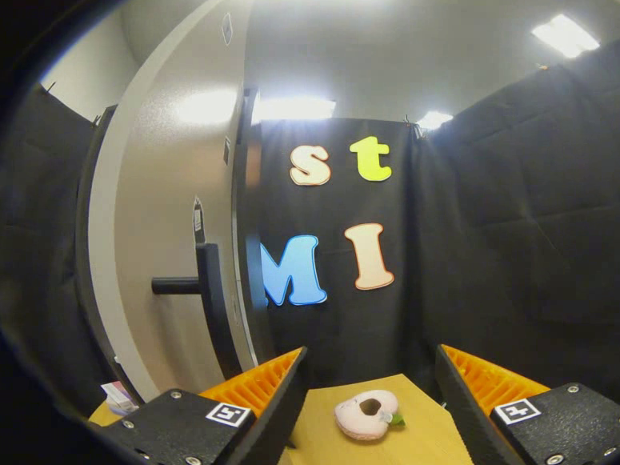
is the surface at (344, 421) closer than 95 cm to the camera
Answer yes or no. yes
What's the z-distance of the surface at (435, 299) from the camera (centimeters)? 88.5 cm
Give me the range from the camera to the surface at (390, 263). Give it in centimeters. 96.5 cm
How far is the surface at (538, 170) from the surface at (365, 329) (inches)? 35.0 in
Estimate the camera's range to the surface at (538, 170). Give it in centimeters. 51.6 cm
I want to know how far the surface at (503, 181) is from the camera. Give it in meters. 0.653 m
